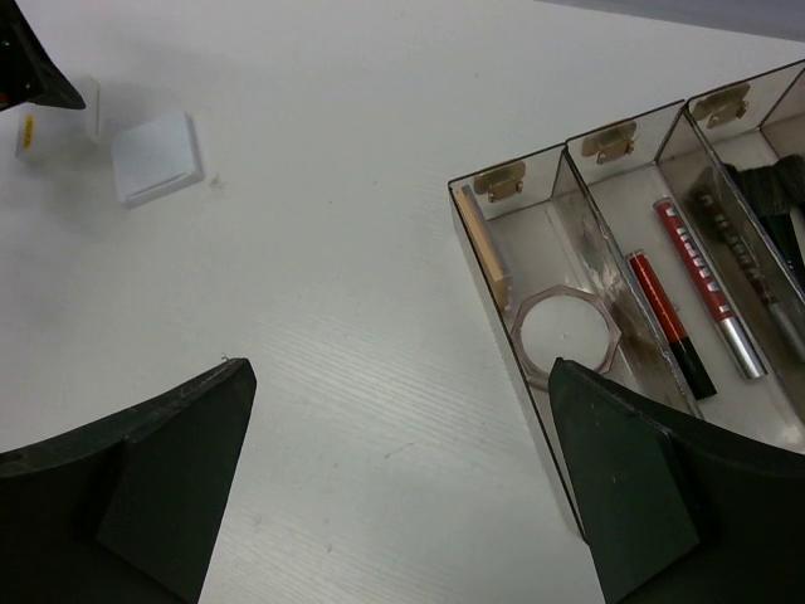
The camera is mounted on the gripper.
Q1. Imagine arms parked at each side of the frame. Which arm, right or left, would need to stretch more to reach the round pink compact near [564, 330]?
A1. left

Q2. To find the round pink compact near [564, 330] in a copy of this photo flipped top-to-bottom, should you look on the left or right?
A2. right

